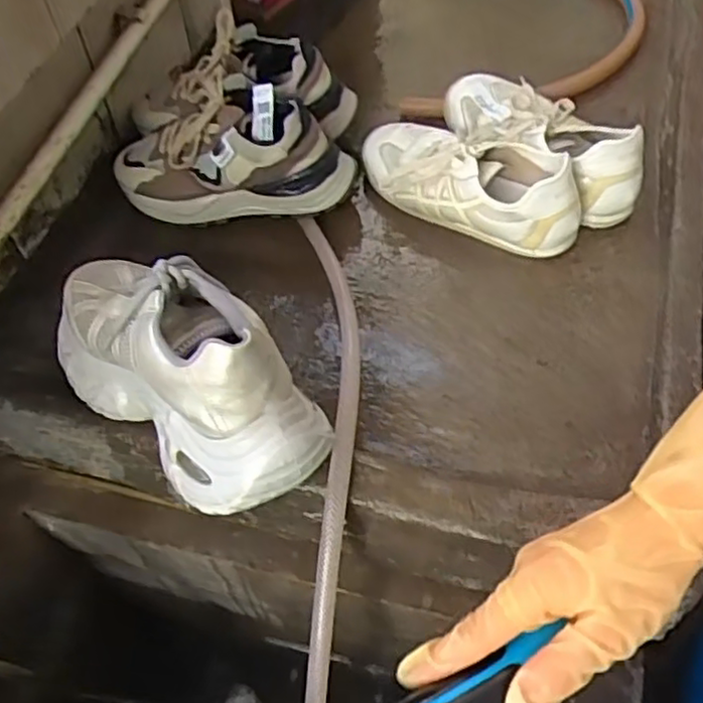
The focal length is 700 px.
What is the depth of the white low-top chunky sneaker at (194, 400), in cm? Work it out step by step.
Edges: (77, 267), (299, 484)
Actual size parallel to the image plane: about 22.5 cm
Apparent size = sqrt((299 - 77)^2 + (484 - 267)^2) = 310 px
Depth = focal length * actual size / apparent size = 700 * 22.5 / 310 = 50.8 cm
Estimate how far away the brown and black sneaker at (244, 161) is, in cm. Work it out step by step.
Edges: (114, 177), (351, 155)
Actual size parallel to the image plane: about 23.6 cm
Apparent size = sqrt((351 - 114)^2 + (177 - 155)^2) = 238 px
Depth = focal length * actual size / apparent size = 700 * 23.6 / 238 = 69.4 cm
